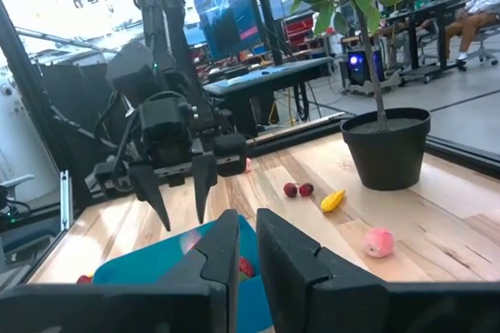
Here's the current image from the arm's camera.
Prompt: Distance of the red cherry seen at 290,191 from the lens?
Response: approx. 51.2 cm

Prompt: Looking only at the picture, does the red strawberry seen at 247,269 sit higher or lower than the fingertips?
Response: lower

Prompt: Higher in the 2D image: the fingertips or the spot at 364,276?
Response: the fingertips

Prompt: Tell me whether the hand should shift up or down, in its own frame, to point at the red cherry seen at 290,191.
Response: down

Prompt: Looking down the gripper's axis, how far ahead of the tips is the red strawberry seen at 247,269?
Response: approx. 18.5 cm

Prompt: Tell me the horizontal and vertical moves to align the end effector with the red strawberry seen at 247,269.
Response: right by 2.2 cm and down by 17.5 cm

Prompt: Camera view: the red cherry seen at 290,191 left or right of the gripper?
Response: right

